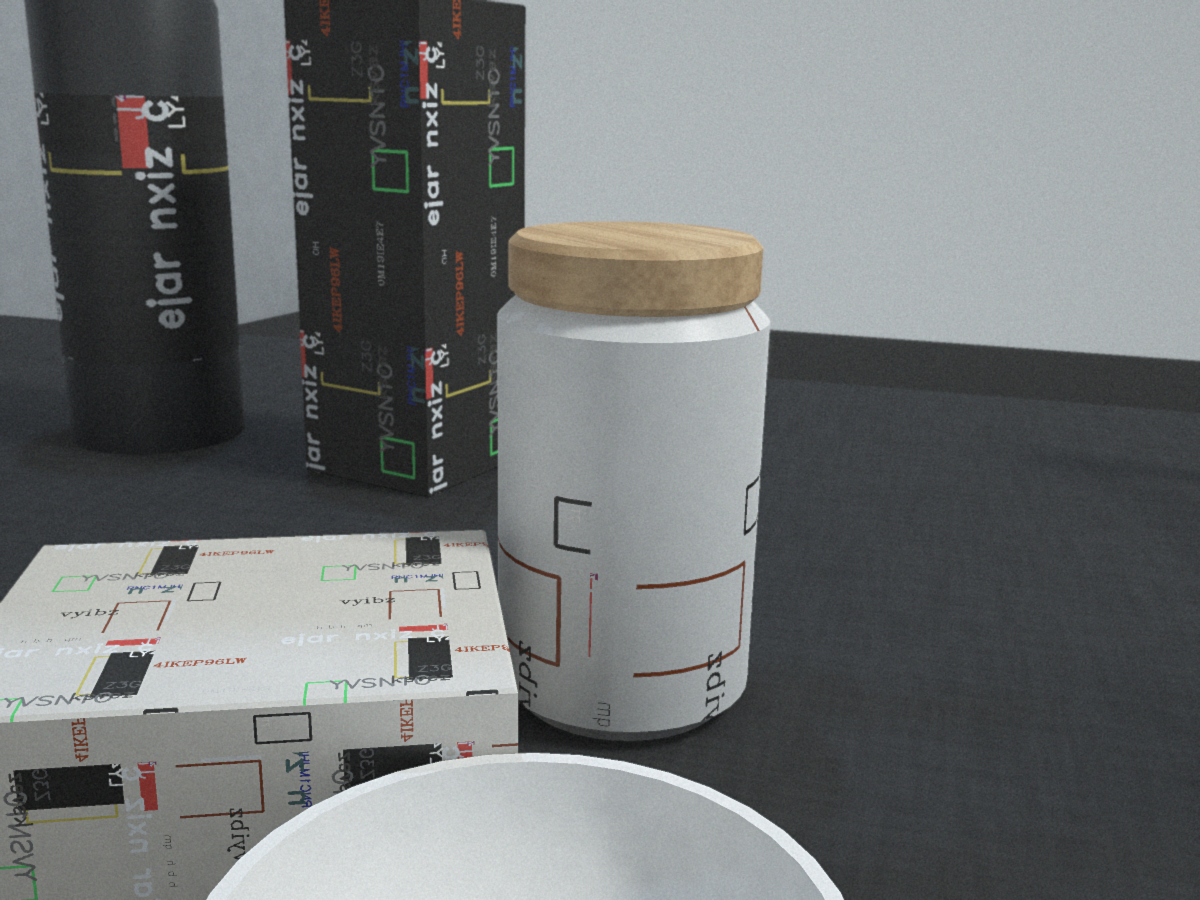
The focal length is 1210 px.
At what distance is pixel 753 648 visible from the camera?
35.7cm

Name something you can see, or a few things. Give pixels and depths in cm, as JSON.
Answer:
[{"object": "jar", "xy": [629, 471], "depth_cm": 27.8}]

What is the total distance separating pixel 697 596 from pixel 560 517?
39 mm

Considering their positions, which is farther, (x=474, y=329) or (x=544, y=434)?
(x=474, y=329)

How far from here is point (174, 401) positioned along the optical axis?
0.523 meters

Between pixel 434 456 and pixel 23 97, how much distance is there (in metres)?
3.750

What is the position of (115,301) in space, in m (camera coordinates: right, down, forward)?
(-0.203, -0.062, 0.505)

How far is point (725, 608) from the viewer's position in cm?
29.9

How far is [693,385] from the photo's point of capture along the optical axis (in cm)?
27.5

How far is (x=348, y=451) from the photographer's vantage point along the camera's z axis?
0.494 metres

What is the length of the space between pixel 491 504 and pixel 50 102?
24.2 cm

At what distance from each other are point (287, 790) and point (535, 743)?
9.2cm

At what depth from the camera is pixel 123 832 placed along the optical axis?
0.219 metres

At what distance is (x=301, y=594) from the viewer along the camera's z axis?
0.262 meters

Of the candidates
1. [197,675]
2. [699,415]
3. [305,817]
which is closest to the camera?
[305,817]

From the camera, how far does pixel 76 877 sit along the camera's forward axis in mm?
220

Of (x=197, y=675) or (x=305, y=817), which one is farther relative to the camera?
(x=197, y=675)

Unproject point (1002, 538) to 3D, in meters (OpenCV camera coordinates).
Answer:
(0.150, 0.033, 0.450)
